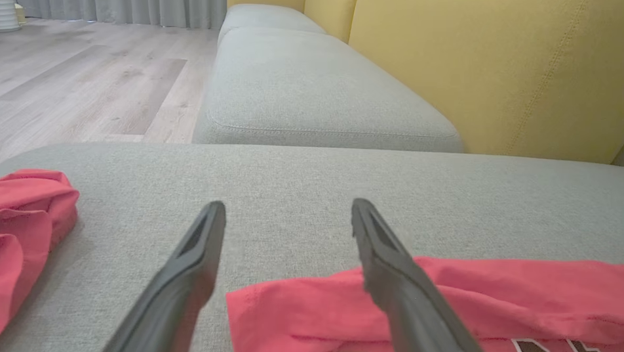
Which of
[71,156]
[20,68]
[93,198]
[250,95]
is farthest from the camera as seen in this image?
[20,68]

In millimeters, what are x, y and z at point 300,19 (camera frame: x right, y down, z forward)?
(-74, -988, 2032)

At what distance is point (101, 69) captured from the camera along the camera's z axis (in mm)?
1814

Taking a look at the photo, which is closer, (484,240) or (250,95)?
(484,240)

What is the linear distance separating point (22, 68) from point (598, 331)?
2480mm

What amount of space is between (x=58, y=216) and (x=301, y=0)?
2.789 m

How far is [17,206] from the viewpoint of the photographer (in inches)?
8.09

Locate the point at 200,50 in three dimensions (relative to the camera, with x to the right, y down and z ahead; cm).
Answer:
(-88.9, -100.2, 251.0)

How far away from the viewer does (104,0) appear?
121.06 inches

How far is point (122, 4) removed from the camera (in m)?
3.131

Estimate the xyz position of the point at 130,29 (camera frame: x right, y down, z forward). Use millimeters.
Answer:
(-1750, -1418, 2945)

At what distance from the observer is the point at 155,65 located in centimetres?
202.7

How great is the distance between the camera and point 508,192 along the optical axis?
40.0 cm

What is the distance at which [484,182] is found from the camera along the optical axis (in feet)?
1.364

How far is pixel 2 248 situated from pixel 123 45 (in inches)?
108.51

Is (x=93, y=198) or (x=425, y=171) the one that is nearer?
(x=93, y=198)

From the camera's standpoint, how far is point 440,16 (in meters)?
0.877

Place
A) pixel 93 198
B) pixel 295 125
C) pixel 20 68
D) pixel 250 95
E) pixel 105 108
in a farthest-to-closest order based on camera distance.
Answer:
1. pixel 20 68
2. pixel 105 108
3. pixel 250 95
4. pixel 295 125
5. pixel 93 198

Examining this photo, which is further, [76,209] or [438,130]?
[438,130]

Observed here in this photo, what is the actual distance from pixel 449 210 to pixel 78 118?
1461 millimetres

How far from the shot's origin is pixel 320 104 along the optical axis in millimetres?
668

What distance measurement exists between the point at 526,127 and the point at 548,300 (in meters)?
0.536

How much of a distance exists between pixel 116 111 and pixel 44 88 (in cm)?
49.8
